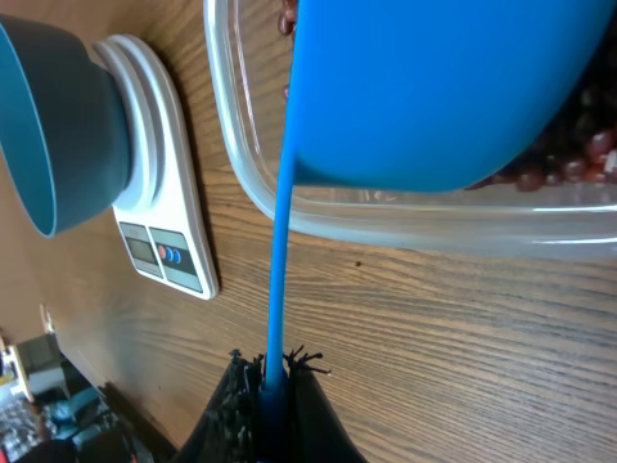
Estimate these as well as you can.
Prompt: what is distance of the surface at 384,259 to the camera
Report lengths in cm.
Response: 22.1 centimeters.

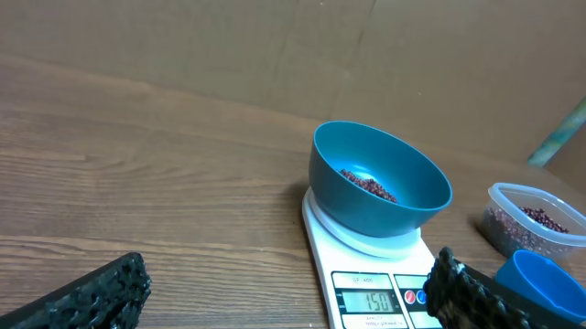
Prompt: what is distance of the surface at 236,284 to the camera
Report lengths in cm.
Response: 27.1 centimeters.

